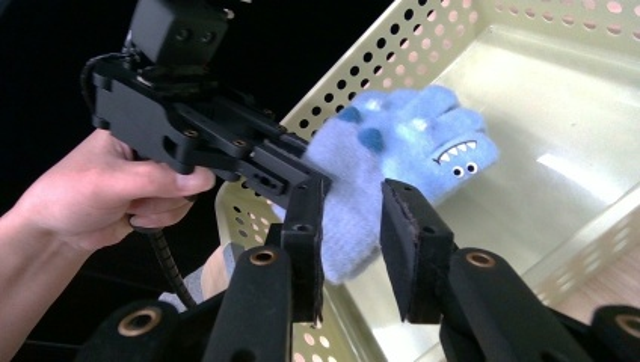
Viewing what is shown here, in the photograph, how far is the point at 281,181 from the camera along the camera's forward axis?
0.505 ft

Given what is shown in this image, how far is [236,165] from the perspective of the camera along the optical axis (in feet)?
0.515

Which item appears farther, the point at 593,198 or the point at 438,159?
the point at 593,198

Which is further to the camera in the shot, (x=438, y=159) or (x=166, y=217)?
(x=166, y=217)

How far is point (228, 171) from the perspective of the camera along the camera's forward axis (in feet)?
0.520

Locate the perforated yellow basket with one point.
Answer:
(572, 68)

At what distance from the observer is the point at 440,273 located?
0.064 meters

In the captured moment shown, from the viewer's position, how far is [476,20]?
0.284 m

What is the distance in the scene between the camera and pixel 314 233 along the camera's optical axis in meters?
0.064

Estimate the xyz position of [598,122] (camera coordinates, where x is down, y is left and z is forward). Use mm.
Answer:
(-36, -171, 200)

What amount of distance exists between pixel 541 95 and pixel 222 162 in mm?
223

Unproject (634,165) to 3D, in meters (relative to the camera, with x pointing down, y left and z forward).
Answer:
(-0.009, -0.173, 0.179)

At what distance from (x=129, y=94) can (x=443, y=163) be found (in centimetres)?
15.1

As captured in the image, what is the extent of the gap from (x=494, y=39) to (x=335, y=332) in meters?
0.273

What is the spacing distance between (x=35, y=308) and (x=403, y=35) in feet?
1.106

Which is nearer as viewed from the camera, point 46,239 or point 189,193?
point 189,193

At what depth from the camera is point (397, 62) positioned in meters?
0.281

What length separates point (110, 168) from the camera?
6.80 inches
